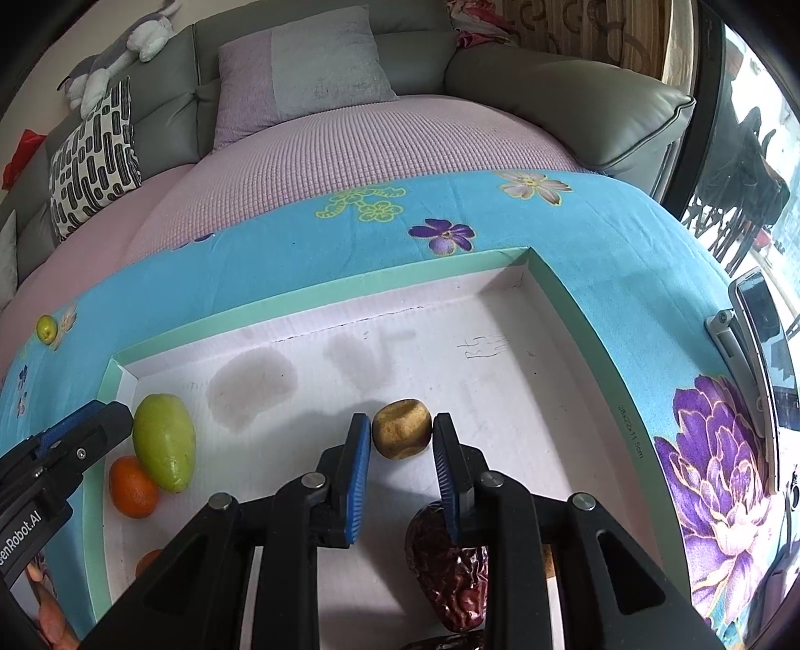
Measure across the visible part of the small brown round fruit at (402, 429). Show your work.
True size ≈ 2.3 cm
Opposite edges: (393, 402), (411, 455)
Size in pixels = sqrt((411 - 393)^2 + (455 - 402)^2) = 56 px
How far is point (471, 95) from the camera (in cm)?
52.0
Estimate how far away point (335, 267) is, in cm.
20.5
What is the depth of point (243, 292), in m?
0.202
